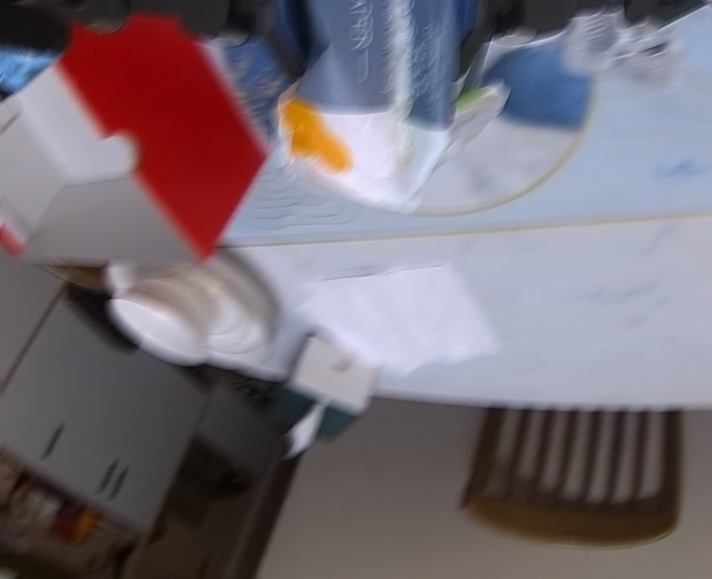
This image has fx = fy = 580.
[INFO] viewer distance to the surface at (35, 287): 2.0 metres
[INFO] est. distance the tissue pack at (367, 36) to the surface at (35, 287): 2.3 metres
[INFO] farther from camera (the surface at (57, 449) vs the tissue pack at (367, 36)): the surface at (57, 449)
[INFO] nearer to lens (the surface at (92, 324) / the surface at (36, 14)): the surface at (36, 14)
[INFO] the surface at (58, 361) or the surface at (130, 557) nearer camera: the surface at (58, 361)
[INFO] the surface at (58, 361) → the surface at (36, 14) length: 2.2 metres
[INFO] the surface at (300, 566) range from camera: 1.3 metres
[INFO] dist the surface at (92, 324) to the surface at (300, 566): 1.4 metres
